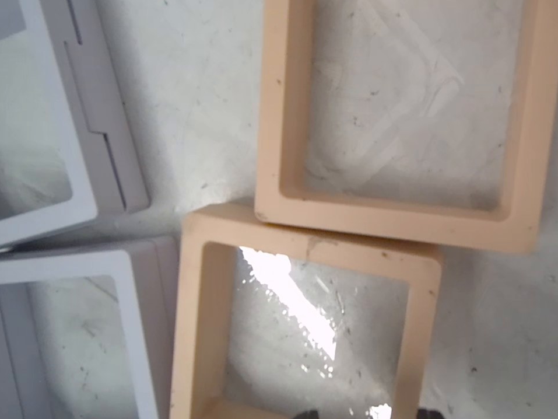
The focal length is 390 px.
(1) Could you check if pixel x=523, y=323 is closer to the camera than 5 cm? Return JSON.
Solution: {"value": false}
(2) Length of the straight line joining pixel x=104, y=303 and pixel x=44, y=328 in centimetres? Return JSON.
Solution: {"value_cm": 3}
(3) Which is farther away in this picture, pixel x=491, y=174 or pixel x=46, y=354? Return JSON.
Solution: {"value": "pixel x=46, y=354"}
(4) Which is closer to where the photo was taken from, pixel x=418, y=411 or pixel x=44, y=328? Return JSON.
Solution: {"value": "pixel x=418, y=411"}
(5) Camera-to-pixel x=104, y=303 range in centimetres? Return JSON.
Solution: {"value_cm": 15}
